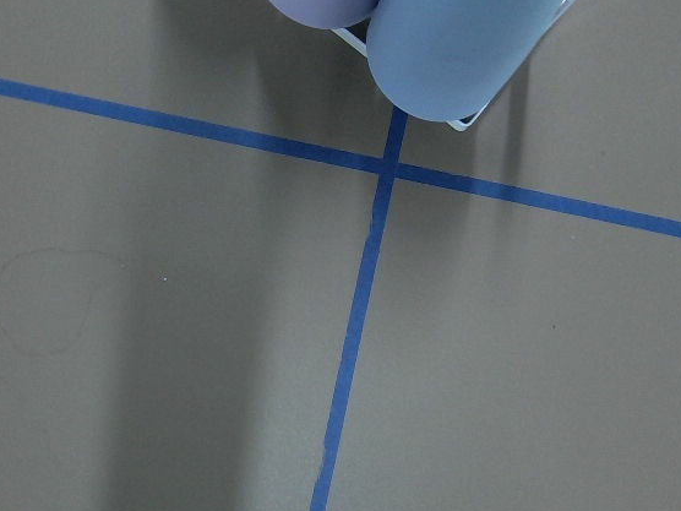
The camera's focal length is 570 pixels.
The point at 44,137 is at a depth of 35.9 centimeters.
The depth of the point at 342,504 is 36.8 centimeters.
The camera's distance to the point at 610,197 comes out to 36.8 centimeters.
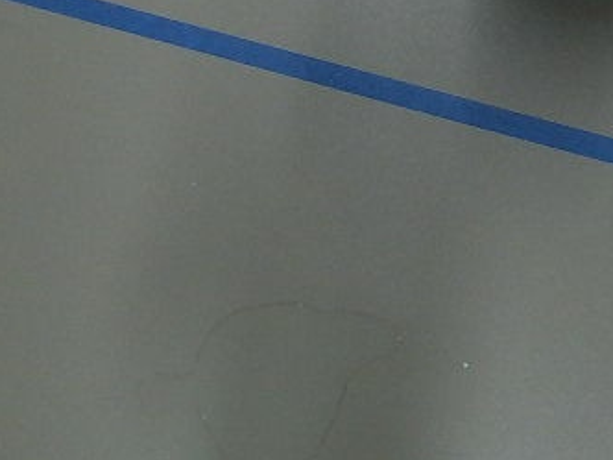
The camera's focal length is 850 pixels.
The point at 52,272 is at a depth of 36.7 centimeters.
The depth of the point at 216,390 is 35.8 centimeters.
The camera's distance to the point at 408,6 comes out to 34.1 centimeters.
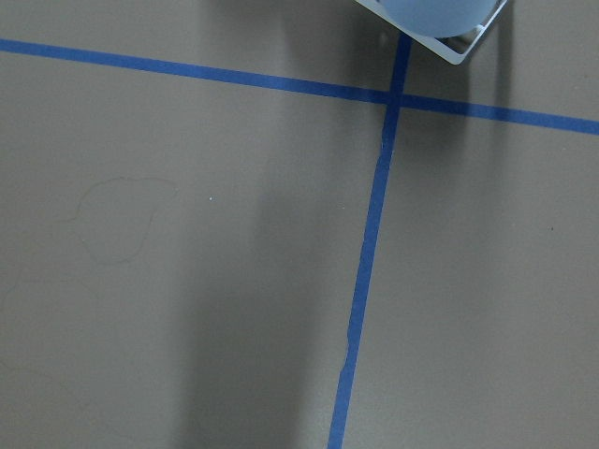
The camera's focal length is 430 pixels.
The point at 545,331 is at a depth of 31.0 centimeters.
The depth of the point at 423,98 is 32.7 centimeters.
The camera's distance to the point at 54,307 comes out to 34.0 centimeters.
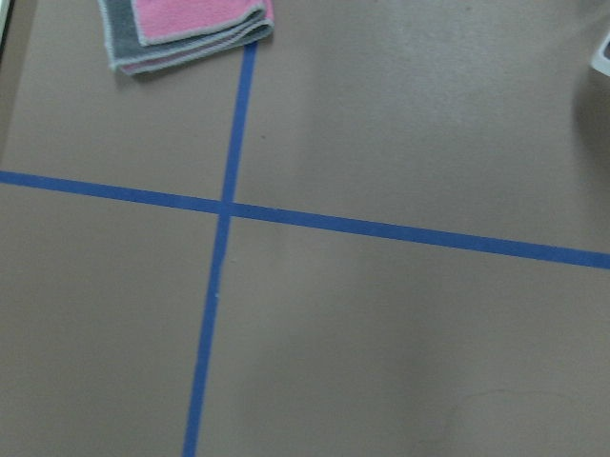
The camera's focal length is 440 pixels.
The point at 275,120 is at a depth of 32.9 centimeters.
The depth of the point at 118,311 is 33.6 centimeters.
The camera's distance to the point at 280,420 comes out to 31.1 centimeters.
